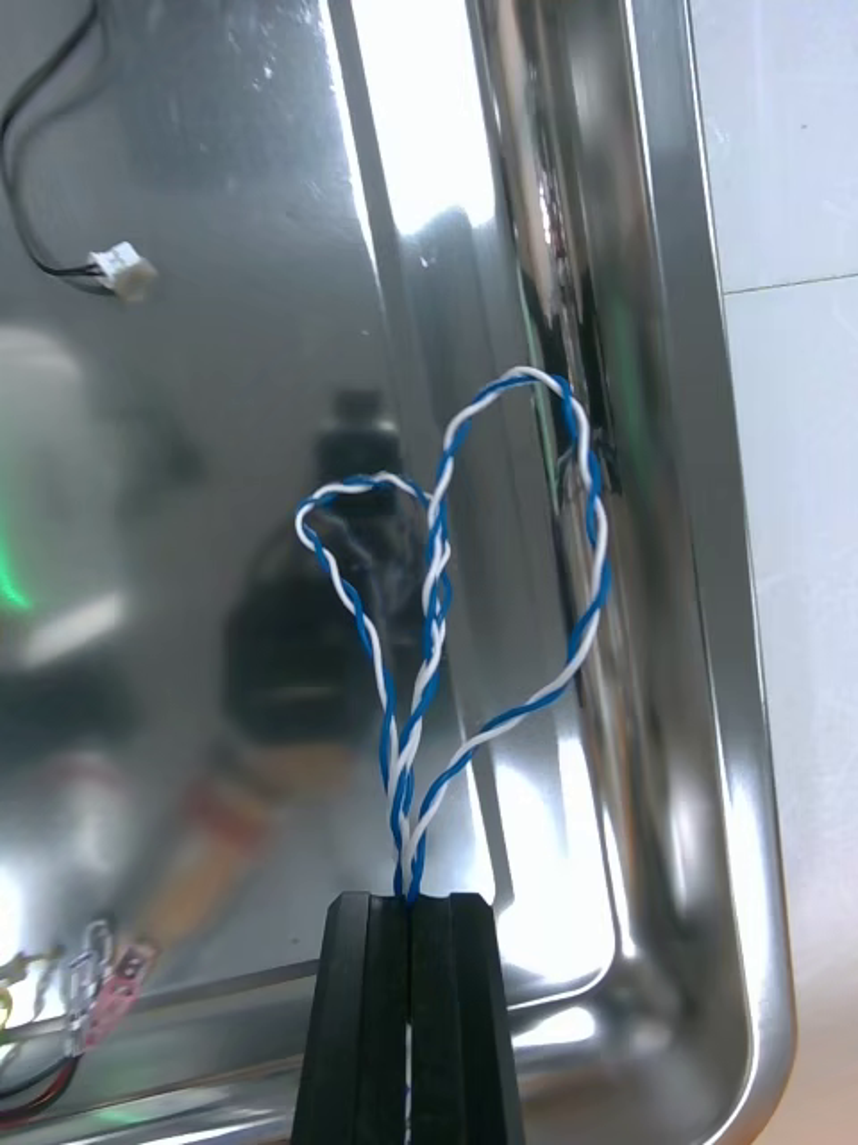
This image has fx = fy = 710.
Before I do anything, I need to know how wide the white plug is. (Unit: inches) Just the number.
0.4
